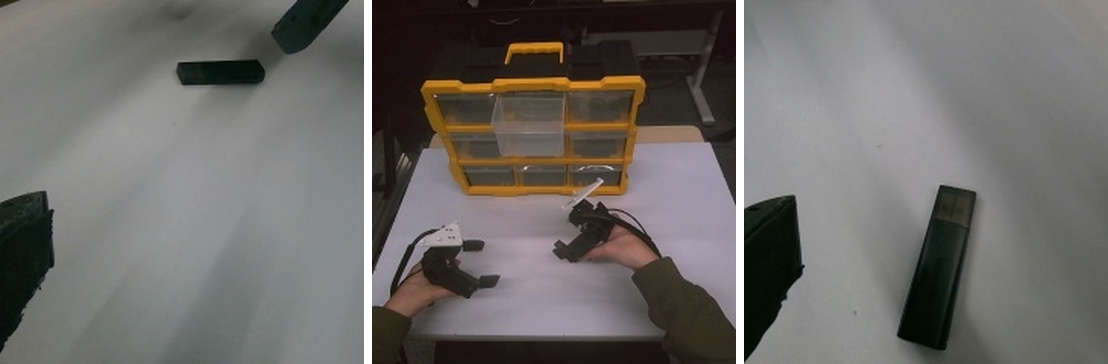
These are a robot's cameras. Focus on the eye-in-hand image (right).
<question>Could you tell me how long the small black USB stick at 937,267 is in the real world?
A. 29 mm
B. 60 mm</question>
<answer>B</answer>
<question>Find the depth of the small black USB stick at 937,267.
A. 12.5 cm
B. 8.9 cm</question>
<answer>A</answer>
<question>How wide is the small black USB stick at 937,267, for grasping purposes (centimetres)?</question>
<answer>1.6 cm.</answer>
